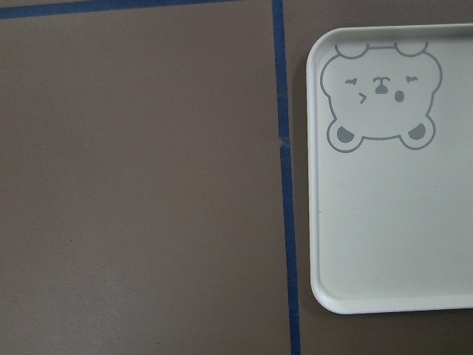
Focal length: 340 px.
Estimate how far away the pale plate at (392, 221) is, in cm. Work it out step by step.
Real size ≈ 27.0 cm
Edges: (389, 26), (394, 311)
Apparent size = √((394 - 389)² + (311 - 26)²) = 285 px
Depth = focal length · real size / apparent size = 340 · 27.0 / 285 = 32.2 cm
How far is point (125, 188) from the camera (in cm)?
33.3
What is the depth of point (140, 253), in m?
0.34
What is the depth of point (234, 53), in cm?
31.8
